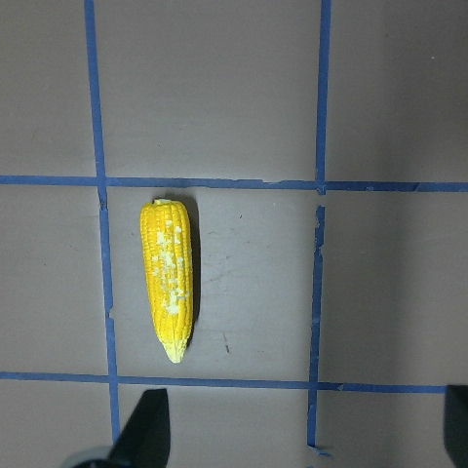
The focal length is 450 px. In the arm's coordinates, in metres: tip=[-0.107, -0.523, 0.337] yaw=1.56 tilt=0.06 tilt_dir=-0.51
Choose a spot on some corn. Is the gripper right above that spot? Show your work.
Corn: at (164, 221)
Where the gripper would land: (289, 236)
Offset right in the picture ~ -0.125 m
Offset up in the picture ~ 0.026 m
Picture right, in the arm's axes = (cos(yaw), sin(yaw)) = (cos(1.56), sin(1.56)) = (0.011, 1.000)
Picture up, in the arm's axes = (-sin(yaw), cos(yaw)) = (-1.000, 0.011)
Move = offset right * picture right + offset up * picture up = -0.125 * (0.011, 1.000) + 0.026 * (-1.000, 0.011) = (-0.027, -0.125) m
New position = tip + move = (-0.107, -0.523) + (-0.027, -0.125) = (-0.134, -0.648) m
Length of the move = sqrt((-0.027)**2 + (-0.125)**2) = 0.128 m
Lined up (within 0.02 m)? 0.128 >= 0.02, so no
